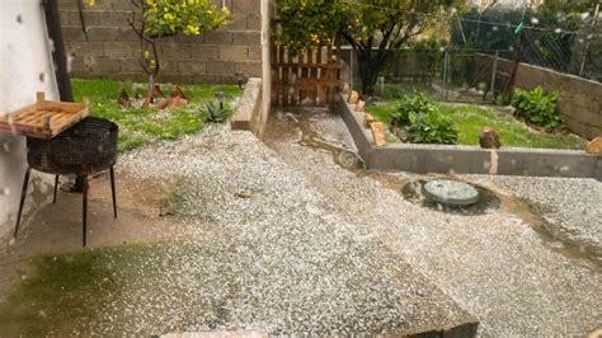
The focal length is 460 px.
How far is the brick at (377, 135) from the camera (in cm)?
736.3
